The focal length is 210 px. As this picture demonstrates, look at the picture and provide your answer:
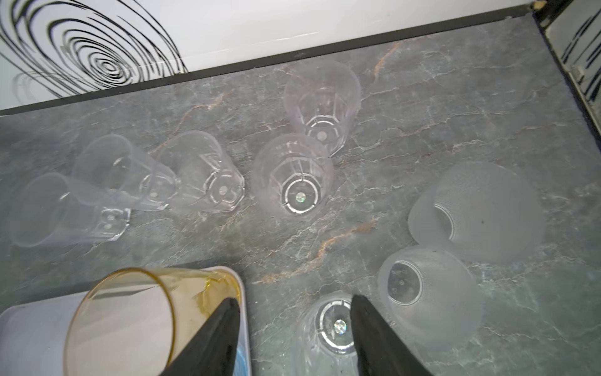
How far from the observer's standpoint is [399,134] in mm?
296

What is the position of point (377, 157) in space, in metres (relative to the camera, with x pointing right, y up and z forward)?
(0.117, 0.038, 0.292)

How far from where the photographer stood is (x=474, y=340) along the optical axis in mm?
222

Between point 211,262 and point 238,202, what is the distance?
85 millimetres

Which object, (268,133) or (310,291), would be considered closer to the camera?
(310,291)

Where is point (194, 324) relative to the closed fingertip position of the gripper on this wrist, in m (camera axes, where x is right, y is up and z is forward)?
(-0.072, -0.044, 0.060)

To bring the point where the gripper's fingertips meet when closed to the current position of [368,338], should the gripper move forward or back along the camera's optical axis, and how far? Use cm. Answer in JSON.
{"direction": "back", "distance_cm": 2.1}

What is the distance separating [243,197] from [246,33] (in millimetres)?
268

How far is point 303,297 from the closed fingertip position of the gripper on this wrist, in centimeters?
18.3

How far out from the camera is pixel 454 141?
28.1 centimetres

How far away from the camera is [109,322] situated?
0.535 feet

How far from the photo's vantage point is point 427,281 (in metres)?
0.239

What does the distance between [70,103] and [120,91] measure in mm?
104

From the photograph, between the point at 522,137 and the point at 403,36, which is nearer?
the point at 522,137

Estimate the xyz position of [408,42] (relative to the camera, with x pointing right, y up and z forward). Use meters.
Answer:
(0.183, 0.215, 0.334)

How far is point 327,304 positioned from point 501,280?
0.196 metres

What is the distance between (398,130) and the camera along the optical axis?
298mm

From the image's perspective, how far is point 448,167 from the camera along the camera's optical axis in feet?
0.893

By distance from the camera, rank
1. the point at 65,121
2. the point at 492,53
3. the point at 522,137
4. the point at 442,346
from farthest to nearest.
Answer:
the point at 65,121, the point at 492,53, the point at 522,137, the point at 442,346

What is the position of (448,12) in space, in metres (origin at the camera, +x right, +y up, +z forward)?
(0.251, 0.265, 0.341)

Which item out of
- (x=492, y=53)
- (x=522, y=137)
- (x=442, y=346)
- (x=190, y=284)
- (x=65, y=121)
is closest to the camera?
(x=190, y=284)

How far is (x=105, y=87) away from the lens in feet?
1.462

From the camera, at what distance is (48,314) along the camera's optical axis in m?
0.304

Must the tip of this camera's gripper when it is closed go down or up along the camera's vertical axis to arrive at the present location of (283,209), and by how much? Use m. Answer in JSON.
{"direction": "up", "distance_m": 0.021}

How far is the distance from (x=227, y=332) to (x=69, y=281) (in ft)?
1.323

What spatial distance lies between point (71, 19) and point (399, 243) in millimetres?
582

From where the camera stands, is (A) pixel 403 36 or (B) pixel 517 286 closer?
(B) pixel 517 286
